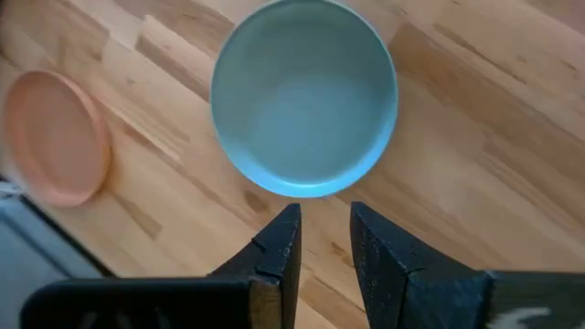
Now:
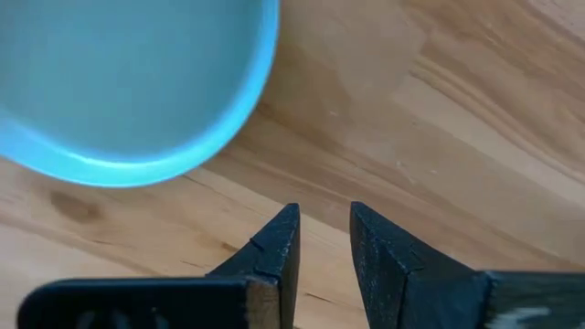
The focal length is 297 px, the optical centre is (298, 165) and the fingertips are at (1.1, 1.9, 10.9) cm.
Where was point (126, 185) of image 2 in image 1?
[291, 196]
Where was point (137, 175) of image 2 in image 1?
[297, 192]
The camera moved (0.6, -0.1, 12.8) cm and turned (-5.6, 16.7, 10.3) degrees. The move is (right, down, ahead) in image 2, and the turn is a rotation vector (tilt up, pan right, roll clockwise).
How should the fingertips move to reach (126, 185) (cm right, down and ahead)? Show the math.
Same point in image 1: (291, 196)
Lens distortion: small
Without the rotation = (291, 196) rotated by (5.6, -16.7, -10.3) degrees = (205, 176)
Shift in x = 205 - 126 = 79 px
Pixels from centre = 205 - 298 = -93 px
Depth = (focal length × move right - pixels from centre × move ahead) / shift = (297 × 0.6 - (-93) × 12.8) / 79 = (178.2 - (-1190.4)) / 79 = 1368.6 / 79 = 17.3 cm
Right of the camera = (x - centre x) × depth / focal length = (126 - 298) × 17.3 / 297 = -10.0 cm
Down from the camera = (y - centre y) × depth / focal length = (185 - 165) × 17.3 / 297 = 1.2 cm
From the fingertips = (right, down, depth) - fingertips = (-10.0, 1.2, 17.3) - (1.1, 1.9, 10.9) = (-11.1, -0.7, 6.4) cm
Between the fingers? no
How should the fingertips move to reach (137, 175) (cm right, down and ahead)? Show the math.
Same point in image 1: (297, 192)
Lens distortion: small
Without the rotation = (297, 192) rotated by (5.6, -16.7, -10.3) degrees = (211, 171)
Shift in x = 211 - 137 = 74 px
Pixels from centre = 211 - 298 = -87 px
Depth = (focal length × move right - pixels from centre × move ahead) / shift = (297 × 0.6 - (-87) × 12.8) / 74 = (178.2 - (-1113.6)) / 74 = 1291.8 / 74 = 17.5 cm
Right of the camera = (x - centre x) × depth / focal length = (137 - 298) × 17.5 / 297 = -9.5 cm
Down from the camera = (y - centre y) × depth / focal length = (175 - 165) × 17.5 / 297 = 0.6 cm
From the fingertips = (right, down, depth) - fingertips = (-9.5, 0.6, 17.5) - (1.1, 1.9, 10.9) = (-10.6, -1.3, 6.6) cm
Between the fingers? no
